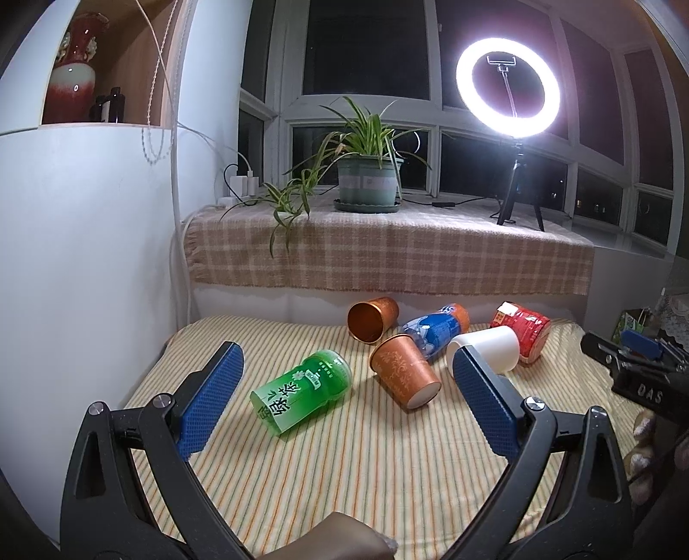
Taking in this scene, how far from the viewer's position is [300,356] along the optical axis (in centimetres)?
40.1

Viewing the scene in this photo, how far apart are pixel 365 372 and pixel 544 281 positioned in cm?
43.4

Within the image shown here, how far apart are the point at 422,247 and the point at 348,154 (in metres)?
0.22

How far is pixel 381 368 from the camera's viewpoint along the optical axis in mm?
323

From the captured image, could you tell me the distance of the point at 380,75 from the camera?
0.95m

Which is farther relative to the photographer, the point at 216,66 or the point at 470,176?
the point at 470,176

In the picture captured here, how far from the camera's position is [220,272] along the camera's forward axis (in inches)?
19.16

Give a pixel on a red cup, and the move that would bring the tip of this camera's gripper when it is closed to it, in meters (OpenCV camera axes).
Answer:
(523, 330), offset (0.282, 0.055, 0.213)

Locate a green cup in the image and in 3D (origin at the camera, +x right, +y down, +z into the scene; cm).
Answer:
(302, 386), at (-4.7, 12.4, 27.0)

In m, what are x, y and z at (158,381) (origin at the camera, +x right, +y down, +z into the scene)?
(-0.284, 0.165, 0.306)

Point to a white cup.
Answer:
(485, 351)

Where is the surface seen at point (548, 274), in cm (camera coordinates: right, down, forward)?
(44.0, 0.2, 45.3)

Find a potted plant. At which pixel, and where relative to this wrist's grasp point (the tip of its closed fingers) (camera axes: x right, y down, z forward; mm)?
[366, 183], offset (43, -214, 381)

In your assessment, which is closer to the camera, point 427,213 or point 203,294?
point 203,294

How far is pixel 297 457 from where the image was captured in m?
0.23

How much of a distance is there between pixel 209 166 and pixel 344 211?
35.3 centimetres

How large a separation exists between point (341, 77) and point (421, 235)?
98.3 cm

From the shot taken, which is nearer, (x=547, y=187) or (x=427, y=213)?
(x=427, y=213)

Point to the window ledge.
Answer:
(388, 254)

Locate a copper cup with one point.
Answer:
(371, 318)

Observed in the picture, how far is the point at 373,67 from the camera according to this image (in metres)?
0.94

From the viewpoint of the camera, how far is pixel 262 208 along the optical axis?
1.832 feet

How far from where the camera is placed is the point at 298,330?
47.2cm
